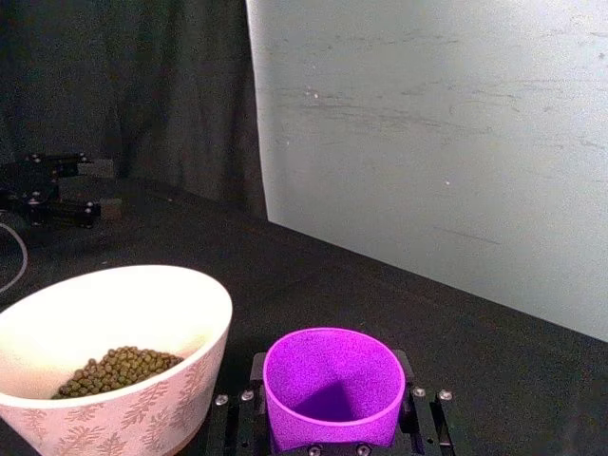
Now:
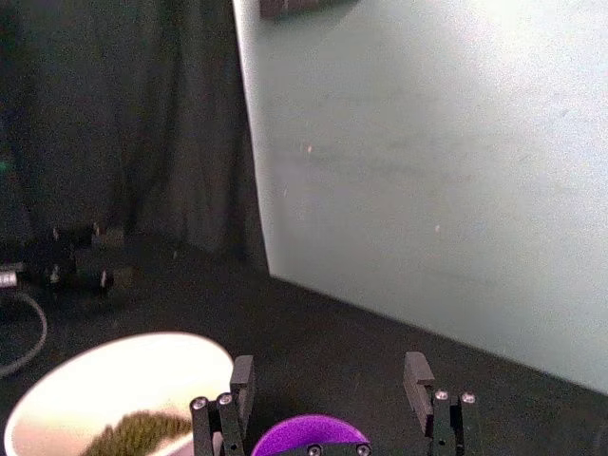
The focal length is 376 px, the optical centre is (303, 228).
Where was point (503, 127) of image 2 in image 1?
[529, 72]
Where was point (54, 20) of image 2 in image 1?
out of view
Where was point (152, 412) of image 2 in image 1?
[141, 349]
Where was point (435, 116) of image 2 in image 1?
[454, 59]
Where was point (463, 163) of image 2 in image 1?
[480, 113]
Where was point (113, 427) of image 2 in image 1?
[97, 362]
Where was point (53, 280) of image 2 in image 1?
[32, 204]
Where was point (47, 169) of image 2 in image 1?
[32, 103]
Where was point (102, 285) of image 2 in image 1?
[87, 212]
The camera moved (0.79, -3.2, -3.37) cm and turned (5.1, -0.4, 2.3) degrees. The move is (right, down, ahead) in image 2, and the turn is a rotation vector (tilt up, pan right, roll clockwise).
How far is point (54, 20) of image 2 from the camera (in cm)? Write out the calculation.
Match in image 1: out of view, so can't triangulate
Depth ≈ 70.7 cm
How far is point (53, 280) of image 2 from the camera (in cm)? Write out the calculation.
Match in image 1: (32, 204)
Lens distortion: small
Without the rotation = (32, 204) rotated by (-5.1, 0.4, -2.3) degrees = (36, 248)
Shift in y = 248 − 280 = -32 px
Pixels from centre = 248 − 228 = 20 px
Depth = (focal length × move down − pixels from centre × move ahead) / shift = (376 × (-3.2) − 20 × (-3.37)) / (-32) = (-1203.2 − (-67.4)) / (-32) = -1135.8 / (-32) = 35.5 cm
